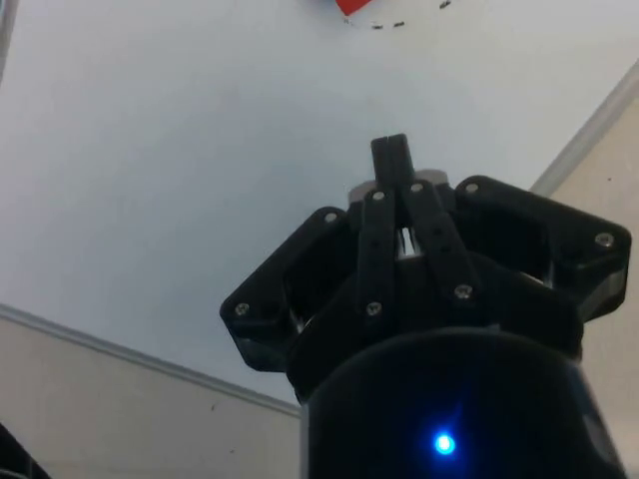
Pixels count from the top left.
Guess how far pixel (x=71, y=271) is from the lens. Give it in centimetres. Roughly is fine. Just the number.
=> 51
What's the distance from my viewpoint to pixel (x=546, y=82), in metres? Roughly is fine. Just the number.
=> 0.41
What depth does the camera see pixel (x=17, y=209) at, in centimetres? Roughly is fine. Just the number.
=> 47
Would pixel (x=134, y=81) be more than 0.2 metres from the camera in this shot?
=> yep
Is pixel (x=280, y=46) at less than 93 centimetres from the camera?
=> yep
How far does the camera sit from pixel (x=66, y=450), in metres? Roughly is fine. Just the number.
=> 0.66
